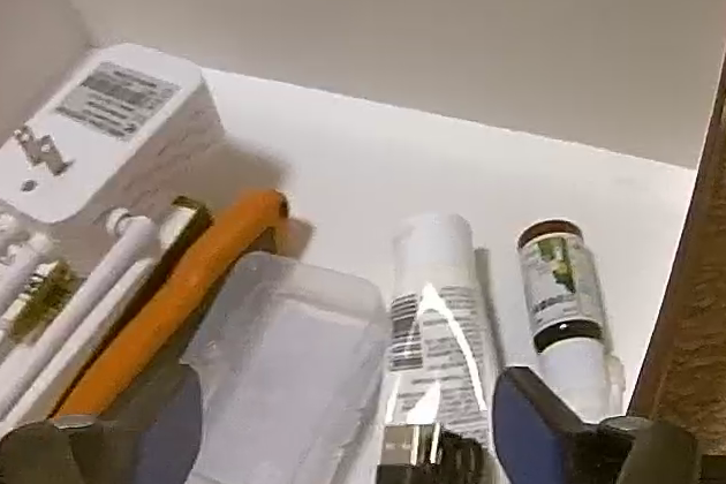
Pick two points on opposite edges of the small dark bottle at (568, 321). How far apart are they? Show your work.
True size ~ 2.5 cm
Endpoints: (530, 329), (605, 315)
Size in pixels = sqrt((605 - 530)**2 + (329 - 315)**2) = 76 px
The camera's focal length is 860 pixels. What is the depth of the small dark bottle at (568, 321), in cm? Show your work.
Distance from the camera = focal length * true size / size in pixels = 860 * 2.5 / 76 = 28.3 cm
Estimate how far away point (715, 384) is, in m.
0.26
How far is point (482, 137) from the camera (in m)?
0.36
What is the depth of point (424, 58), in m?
0.35
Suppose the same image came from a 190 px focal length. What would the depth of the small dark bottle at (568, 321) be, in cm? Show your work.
Distance from the camera = focal length * true size / size in pixels = 190 * 2.5 / 76 = 6.2 cm
